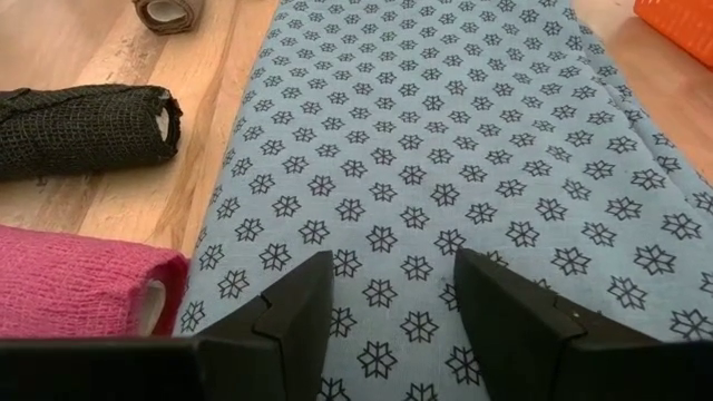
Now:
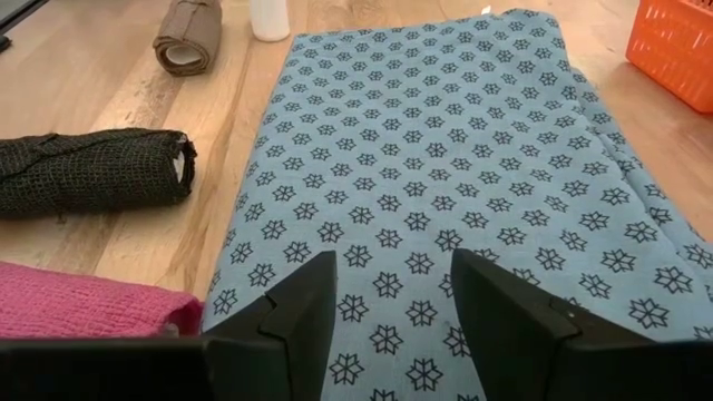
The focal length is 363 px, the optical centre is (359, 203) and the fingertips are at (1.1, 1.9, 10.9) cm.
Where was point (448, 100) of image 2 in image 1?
[446, 52]
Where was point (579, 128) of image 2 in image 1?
[585, 78]
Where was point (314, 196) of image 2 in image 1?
[304, 150]
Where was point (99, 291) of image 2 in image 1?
[77, 247]
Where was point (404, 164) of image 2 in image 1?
[400, 117]
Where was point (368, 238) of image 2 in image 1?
[361, 192]
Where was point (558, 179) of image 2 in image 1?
[561, 130]
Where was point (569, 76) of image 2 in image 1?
[575, 25]
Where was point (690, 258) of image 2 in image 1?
[699, 206]
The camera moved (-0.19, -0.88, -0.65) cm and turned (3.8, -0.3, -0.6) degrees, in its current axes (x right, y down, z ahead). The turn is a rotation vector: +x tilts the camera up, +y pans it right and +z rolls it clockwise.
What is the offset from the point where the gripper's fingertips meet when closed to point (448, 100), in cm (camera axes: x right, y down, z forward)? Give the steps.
Same point in image 1: (446, 52)
Lens distortion: small
Corrected for the turn = (446, 52) rotated by (-3.8, 0.3, 0.6) degrees = (447, 80)
Shift in y = 80 − 100 = -20 px
Pixels from centre = 80 − 203 = -123 px
Depth = (focal length × move down − pixels from centre × move ahead) / shift = (363 × (-0.88) − (-123) × (-0.65)) / (-20) = (-319.44 − 79.95) / (-20) = -399.39 / (-20) = 20.0 cm
Right of the camera = (x − centre x) × depth / focal length = (448 − 359) × 20.0 / 363 = 4.9 cm
Down from the camera = (y − centre y) × depth / focal length = (100 − 203) × 20.0 / 363 = -5.7 cm
From the fingertips = (right, down, depth) − fingertips = (4.9, -5.7, 20.0) − (1.1, 1.9, 10.9) = (3.8, -7.6, 9.1) cm
Between the fingers? no
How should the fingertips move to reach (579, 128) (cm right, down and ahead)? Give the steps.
Same point in image 1: (585, 78)
Lens distortion: small
Corrected for the turn = (585, 78) rotated by (-3.8, 0.3, 0.6) degrees = (584, 106)
Shift in y = 106 − 128 = -22 px
Pixels from centre = 106 − 203 = -97 px
Depth = (focal length × move down − pixels from centre × move ahead) / shift = (363 × (-0.88) − (-97) × (-0.65)) / (-22) = (-319.44 − 63.05) / (-22) = -382.49 / (-22) = 17.4 cm
Right of the camera ≈ 10.7 cm
Down from the camera ≈ -3.7 cm
From the fingertips = (right, down, depth) − fingertips = (10.7, -3.7, 17.4) − (1.1, 1.9, 10.9) = (9.6, -5.6, 6.5) cm
Between the fingers? no
